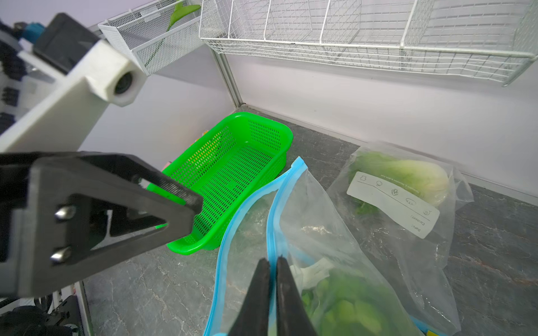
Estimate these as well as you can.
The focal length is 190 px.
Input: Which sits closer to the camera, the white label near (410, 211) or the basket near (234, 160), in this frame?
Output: white label
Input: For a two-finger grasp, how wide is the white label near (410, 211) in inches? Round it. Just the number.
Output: 2
